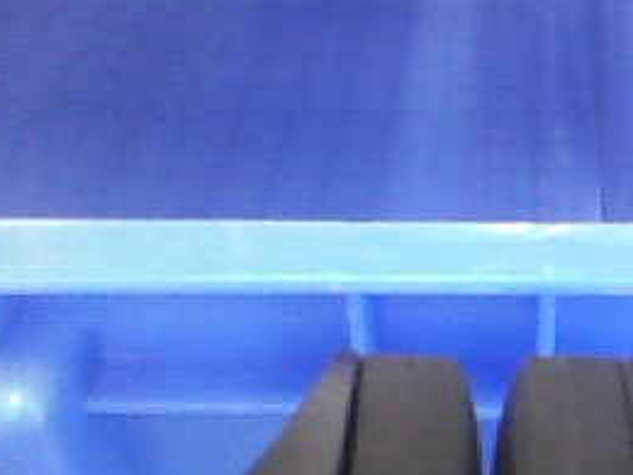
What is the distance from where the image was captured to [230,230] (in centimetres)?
16.3

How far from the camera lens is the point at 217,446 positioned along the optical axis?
0.603ft

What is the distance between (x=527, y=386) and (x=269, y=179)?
0.34 meters

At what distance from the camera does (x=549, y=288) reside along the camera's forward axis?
0.501 feet

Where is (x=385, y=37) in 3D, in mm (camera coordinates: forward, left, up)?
(525, -30, 88)

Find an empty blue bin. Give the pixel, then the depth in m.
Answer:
(256,252), 0.159 m

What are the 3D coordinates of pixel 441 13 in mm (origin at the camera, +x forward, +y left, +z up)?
(537, -56, 101)

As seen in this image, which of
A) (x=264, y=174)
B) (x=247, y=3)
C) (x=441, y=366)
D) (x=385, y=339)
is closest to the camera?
(x=441, y=366)

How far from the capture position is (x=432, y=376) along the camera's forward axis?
11.7cm

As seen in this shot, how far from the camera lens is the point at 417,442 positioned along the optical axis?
107 mm

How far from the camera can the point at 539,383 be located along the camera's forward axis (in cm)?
11.4

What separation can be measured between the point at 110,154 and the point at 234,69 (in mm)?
74

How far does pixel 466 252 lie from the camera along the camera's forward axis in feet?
0.51

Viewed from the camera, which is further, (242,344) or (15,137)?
(15,137)

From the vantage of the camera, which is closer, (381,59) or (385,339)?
(385,339)

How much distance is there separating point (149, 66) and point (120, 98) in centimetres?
2.6

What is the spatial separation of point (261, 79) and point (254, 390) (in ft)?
1.13

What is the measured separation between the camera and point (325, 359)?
0.560 ft
